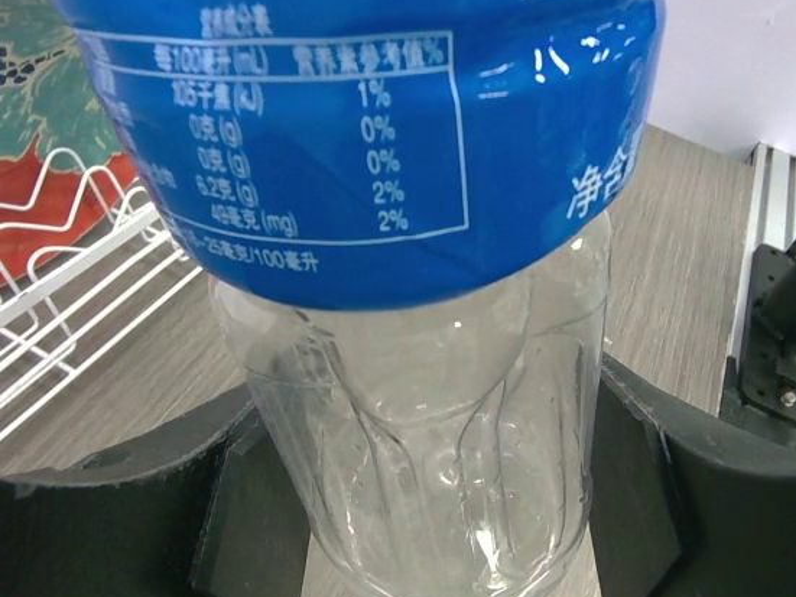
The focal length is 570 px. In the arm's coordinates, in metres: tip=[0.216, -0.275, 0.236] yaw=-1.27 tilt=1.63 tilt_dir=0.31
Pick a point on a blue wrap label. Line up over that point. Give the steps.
Blue wrap label: at (361, 122)
Spot straight below the gripper: (392, 591)
Offset right in the picture ~ -0.021 m
Offset up in the picture ~ -0.046 m (measured in the arm's xy plane; from this camera angle, the point appears above the landing spot)
Picture right, in the arm's axes = (cos(yaw), sin(yaw)) = (cos(-1.27), sin(-1.27)) = (0.296, -0.955)
Picture up, in the arm's axes = (-sin(yaw), cos(yaw)) = (0.955, 0.296)
Move = offset right * picture right + offset up * picture up = -0.021 * (0.296, -0.955) + (-0.046) * (0.955, 0.296) = (-0.050, 0.006) m
Goal = tip + move = (0.216, -0.275) + (-0.050, 0.006) = (0.166, -0.269) m
Distance to move = sqrt((-0.050)**2 + 0.006**2) = 0.050 m
Lined up already (within 0.02 m)? 0.050 >= 0.02, so no
